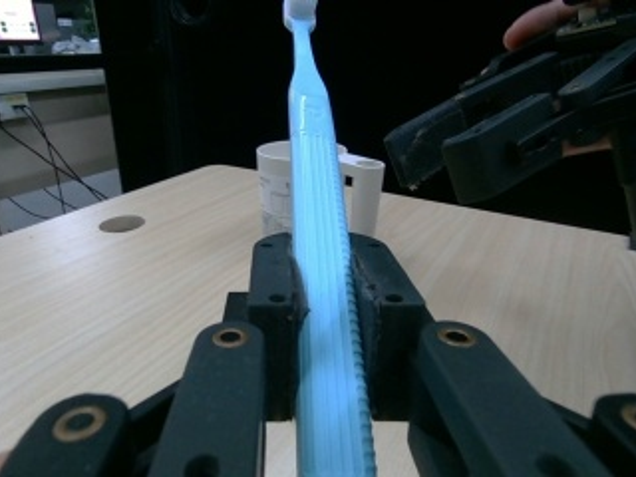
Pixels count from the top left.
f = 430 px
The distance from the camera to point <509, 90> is 0.20 m.
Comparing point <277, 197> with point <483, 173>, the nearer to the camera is point <483, 173>.
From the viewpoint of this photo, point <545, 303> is 0.34 m away.
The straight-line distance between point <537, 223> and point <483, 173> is 0.39 m.
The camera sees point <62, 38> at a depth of 1.68 m.
